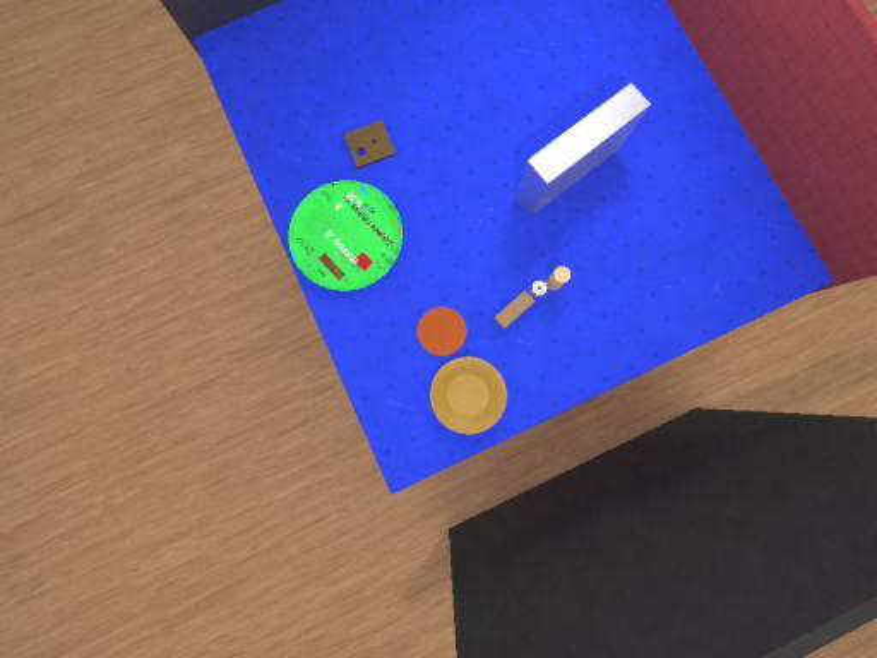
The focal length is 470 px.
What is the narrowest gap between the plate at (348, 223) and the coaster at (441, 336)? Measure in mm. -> 107 millimetres
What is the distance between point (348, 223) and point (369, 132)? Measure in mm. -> 192 millimetres
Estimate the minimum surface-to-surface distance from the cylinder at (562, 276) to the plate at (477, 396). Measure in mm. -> 187 millimetres
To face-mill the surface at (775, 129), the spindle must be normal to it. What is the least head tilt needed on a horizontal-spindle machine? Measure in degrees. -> 0 deg
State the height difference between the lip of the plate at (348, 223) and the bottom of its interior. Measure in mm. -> 12 millimetres
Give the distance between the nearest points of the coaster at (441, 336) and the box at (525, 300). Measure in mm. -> 55 millimetres
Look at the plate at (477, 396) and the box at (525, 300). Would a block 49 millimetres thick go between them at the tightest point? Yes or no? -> Yes
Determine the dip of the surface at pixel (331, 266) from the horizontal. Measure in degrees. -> 0 deg
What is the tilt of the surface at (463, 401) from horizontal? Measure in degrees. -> 0 deg
